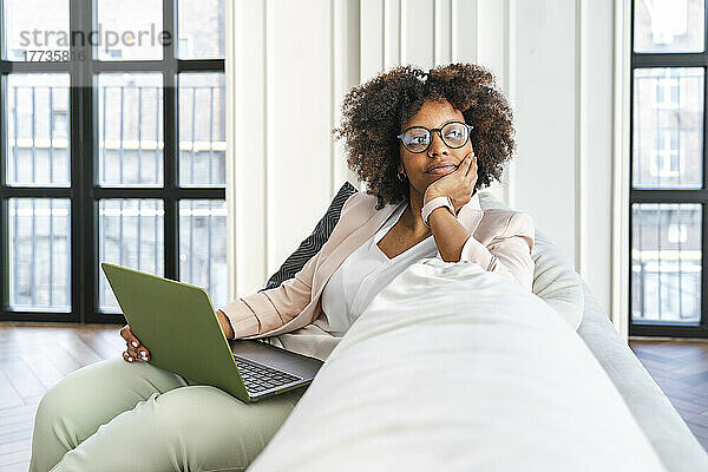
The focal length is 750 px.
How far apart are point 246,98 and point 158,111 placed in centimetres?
107

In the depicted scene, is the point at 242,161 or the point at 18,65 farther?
the point at 18,65

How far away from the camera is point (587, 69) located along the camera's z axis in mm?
3475

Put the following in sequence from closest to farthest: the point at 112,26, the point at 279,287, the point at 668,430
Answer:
the point at 668,430 < the point at 279,287 < the point at 112,26

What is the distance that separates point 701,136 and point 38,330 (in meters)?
3.92

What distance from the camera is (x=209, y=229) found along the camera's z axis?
4637 millimetres

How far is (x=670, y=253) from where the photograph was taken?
4.16 m

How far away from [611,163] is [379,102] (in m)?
1.89

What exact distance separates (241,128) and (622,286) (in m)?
2.00

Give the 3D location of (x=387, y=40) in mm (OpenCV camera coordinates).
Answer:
(161, -934, 3564)

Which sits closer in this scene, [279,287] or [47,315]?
[279,287]

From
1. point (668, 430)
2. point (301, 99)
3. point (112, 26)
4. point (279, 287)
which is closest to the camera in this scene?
point (668, 430)

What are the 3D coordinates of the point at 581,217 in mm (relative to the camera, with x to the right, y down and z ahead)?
(1070, -86, 3510)

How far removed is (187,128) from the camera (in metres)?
4.61

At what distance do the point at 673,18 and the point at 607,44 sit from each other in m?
0.84

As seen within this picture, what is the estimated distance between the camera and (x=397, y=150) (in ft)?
6.66

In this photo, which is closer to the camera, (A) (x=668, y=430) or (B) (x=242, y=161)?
(A) (x=668, y=430)

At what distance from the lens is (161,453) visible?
1262 millimetres

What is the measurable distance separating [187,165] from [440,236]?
3.23 m

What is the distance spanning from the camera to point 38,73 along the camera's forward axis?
181 inches

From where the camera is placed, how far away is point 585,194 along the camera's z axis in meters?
3.51

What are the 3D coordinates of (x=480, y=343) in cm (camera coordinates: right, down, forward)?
(8, 7, 48)

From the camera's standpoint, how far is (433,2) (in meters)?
3.55
